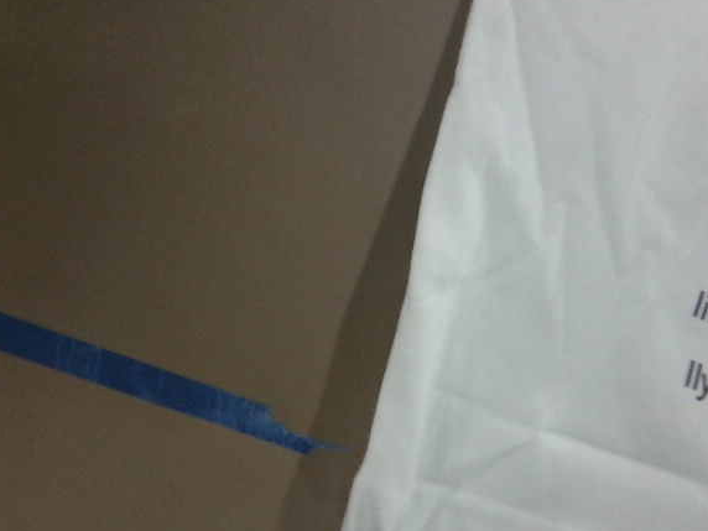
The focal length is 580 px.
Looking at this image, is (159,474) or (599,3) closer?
(159,474)

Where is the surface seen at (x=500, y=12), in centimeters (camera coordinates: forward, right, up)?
(18.4, 4.6, 8.0)

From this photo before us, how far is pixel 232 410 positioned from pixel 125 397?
0.100 ft

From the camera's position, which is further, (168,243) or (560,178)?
(560,178)

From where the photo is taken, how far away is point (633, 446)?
19.2cm

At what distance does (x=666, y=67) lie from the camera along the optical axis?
19.4 cm

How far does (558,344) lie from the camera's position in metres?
0.188

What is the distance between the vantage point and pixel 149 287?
0.166m

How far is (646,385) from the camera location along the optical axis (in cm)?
19.2

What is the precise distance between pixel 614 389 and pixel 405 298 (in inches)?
3.06

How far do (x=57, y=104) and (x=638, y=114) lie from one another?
0.180 meters

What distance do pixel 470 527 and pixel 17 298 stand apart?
15.3 cm

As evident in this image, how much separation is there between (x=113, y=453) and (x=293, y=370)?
57mm

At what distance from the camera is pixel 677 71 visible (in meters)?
0.195

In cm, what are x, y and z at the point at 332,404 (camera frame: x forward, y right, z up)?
(17.5, -0.7, -4.2)

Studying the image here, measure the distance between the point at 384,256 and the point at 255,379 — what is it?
5.4cm

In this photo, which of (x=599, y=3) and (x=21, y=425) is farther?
(x=599, y=3)

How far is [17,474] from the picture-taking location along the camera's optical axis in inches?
6.27

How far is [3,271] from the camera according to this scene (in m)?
0.159

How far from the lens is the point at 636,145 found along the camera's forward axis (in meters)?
0.192

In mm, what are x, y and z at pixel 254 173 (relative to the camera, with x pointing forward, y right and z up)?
(171, -30, 27)
